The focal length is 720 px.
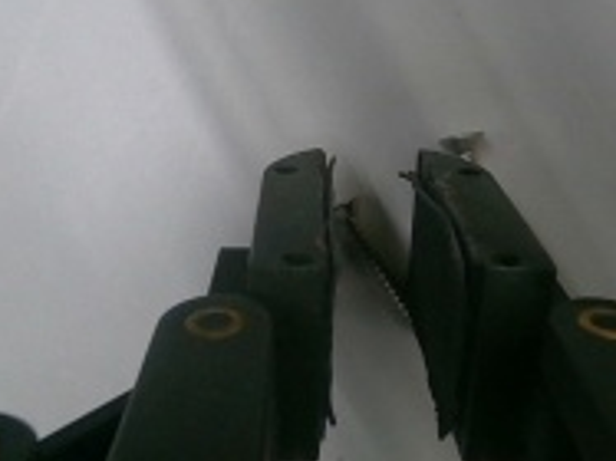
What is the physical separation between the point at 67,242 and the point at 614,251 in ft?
0.28

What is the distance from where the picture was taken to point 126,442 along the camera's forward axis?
0.186ft

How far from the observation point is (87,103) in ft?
0.37

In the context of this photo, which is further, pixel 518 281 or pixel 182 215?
pixel 182 215

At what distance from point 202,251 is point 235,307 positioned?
1.65 inches

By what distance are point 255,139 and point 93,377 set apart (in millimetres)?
44

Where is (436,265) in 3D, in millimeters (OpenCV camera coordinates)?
(15, 4, 84)

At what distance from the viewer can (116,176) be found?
0.370ft

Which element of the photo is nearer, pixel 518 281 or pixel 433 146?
pixel 518 281

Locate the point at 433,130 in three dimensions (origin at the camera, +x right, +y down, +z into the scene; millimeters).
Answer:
(20, -16, 113)

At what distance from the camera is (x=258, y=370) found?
0.06 meters

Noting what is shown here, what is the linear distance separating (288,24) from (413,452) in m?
0.07

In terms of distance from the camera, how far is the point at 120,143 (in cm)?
11.3

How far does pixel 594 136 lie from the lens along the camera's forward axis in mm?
113

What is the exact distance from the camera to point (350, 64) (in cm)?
11.4

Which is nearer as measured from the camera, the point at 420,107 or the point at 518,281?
the point at 518,281

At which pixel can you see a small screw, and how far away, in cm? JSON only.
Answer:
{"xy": [377, 261], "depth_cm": 11.1}

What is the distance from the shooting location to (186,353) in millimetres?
66
